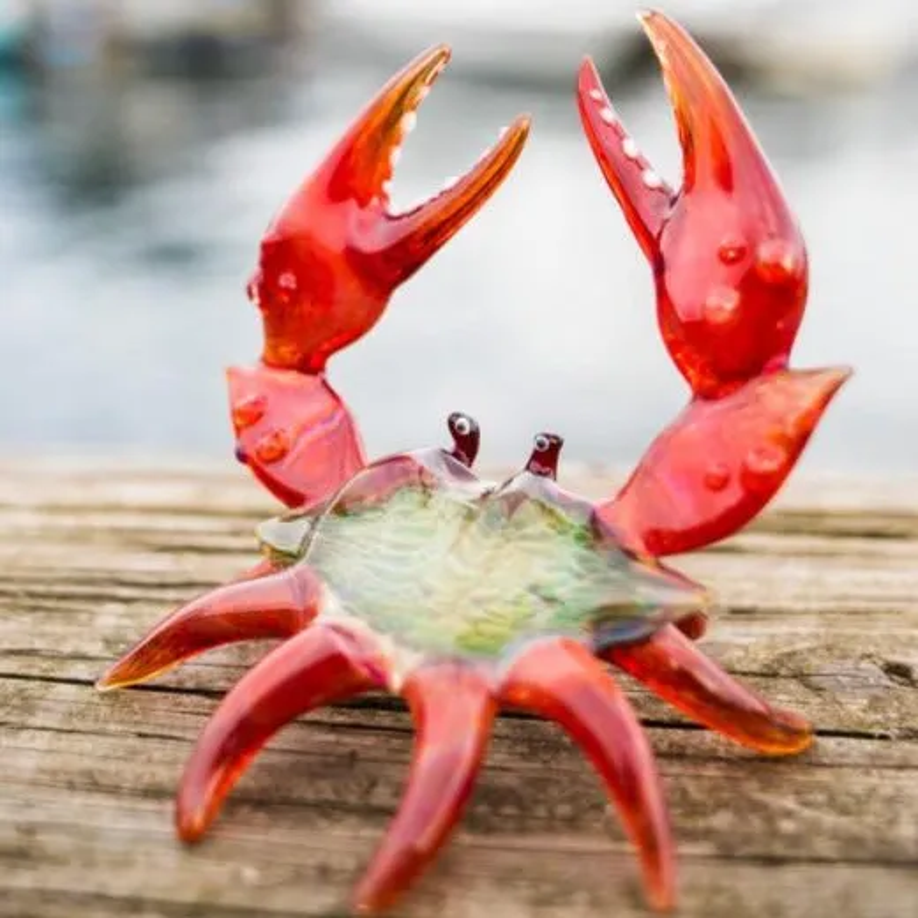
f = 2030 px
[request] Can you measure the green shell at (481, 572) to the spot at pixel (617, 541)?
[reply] around 2.0 cm
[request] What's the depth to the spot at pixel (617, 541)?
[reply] around 28.9 cm
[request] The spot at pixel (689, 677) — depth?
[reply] around 28.4 cm
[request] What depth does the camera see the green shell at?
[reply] around 28.7 cm
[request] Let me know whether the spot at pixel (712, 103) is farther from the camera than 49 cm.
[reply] nope
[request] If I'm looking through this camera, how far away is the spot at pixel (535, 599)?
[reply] around 28.4 cm
